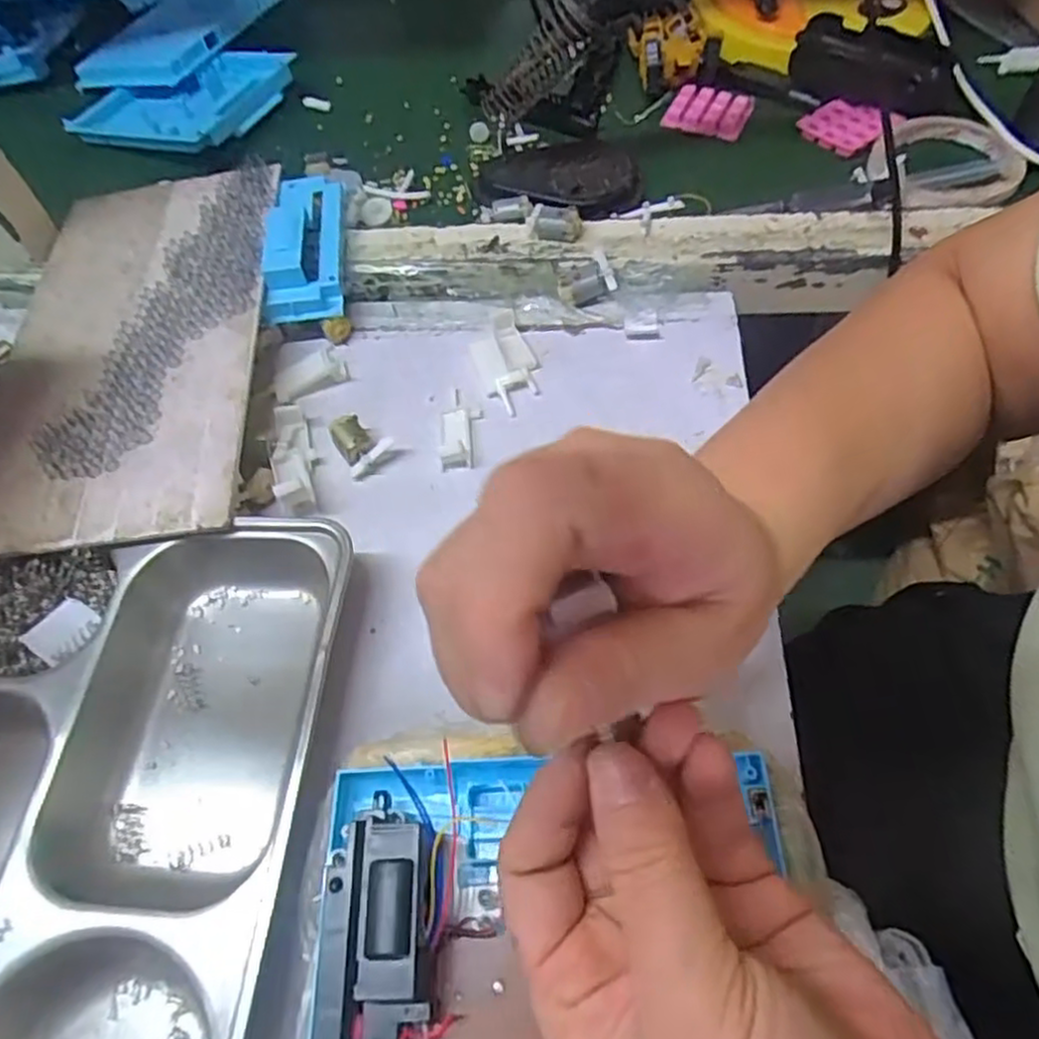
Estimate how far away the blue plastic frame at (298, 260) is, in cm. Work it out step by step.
Edges: (305, 176), (305, 323)
True size ≈ 9.6 cm
Size in pixels = 323 - 176 = 147 px
Focal length ≈ 720 px
Depth = focal length * true size / size in pixels = 720 * 9.6 / 147 = 47.0 cm
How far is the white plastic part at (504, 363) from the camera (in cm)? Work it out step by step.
Edges: (496, 312), (538, 393)
True size ≈ 5.5 cm
Size in pixels = sqrt((538 - 496)^2 + (393 - 312)^2) = 91 px
Depth = focal length * true size / size in pixels = 720 * 5.5 / 91 = 43.5 cm
